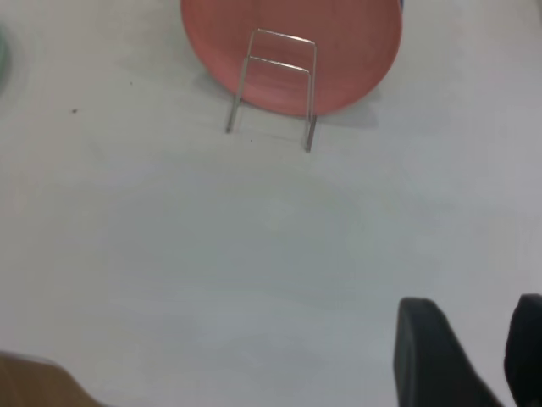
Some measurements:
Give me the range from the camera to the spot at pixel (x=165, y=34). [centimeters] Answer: 60.0
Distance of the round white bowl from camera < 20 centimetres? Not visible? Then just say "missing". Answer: missing
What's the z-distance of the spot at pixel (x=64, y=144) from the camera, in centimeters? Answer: 51.0
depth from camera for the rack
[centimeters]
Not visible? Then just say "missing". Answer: 50.4
